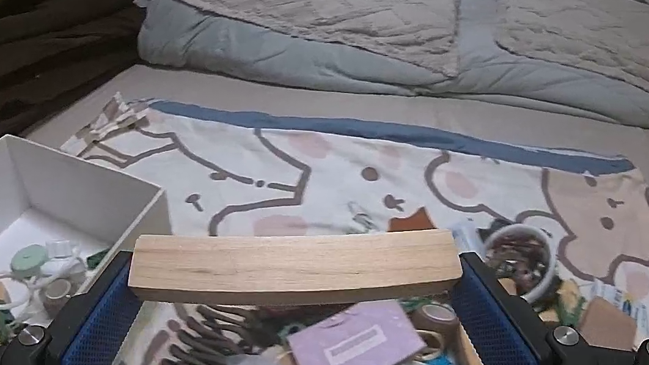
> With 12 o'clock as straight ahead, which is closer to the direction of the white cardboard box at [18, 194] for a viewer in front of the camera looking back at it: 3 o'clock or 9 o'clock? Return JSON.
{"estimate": "3 o'clock"}
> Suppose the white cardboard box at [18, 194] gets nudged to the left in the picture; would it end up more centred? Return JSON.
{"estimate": "no"}
